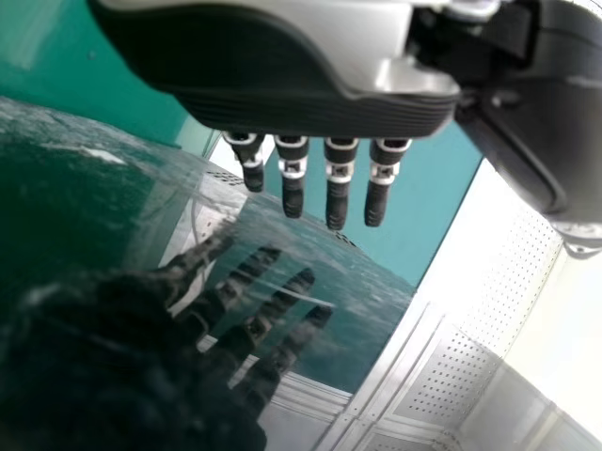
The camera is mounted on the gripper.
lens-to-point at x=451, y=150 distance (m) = 0.725
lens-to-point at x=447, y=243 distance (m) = 0.724
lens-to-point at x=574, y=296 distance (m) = 0.683
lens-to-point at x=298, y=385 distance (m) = 0.061
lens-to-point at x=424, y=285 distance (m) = 0.721
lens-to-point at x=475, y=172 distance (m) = 0.737
